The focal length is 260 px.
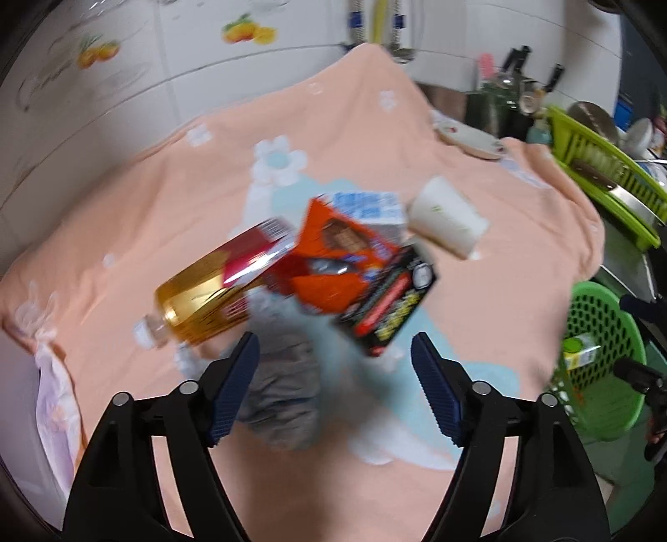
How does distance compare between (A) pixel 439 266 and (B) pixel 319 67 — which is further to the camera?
(B) pixel 319 67

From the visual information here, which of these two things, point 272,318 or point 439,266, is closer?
point 272,318

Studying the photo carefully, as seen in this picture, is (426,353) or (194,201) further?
(194,201)

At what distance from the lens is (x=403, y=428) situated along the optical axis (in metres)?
0.167

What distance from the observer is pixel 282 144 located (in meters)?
0.393

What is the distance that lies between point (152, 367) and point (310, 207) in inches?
8.99

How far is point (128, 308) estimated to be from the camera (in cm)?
24.4

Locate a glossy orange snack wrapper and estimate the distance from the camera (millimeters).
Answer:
[338, 259], 219 millimeters

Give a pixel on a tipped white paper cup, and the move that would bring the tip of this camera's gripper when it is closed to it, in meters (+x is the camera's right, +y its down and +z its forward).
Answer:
(446, 223), offset (0.119, -0.083, 0.124)

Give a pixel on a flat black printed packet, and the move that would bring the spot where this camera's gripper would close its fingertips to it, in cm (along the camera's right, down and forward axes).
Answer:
[388, 300], offset (4.4, -0.9, 7.7)

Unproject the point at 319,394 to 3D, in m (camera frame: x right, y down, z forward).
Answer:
(-0.013, 0.101, 0.189)

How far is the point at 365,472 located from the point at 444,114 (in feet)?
2.611

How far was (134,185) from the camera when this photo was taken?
0.258m

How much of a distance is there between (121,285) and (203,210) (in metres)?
0.167

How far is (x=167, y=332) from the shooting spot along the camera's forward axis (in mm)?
198

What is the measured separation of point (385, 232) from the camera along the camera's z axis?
0.869 feet

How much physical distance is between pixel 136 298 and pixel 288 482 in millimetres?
275

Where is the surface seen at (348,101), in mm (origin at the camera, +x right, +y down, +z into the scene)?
(25, -312, 406)

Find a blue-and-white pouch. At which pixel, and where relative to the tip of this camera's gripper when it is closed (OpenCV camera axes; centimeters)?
(367, 207), offset (3.6, -10.3, 14.7)

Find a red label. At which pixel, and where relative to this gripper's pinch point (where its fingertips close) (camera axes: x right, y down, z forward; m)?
[258, 252], offset (-0.063, -0.049, 0.075)

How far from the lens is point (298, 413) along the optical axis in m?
0.143

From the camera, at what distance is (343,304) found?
8.49 inches
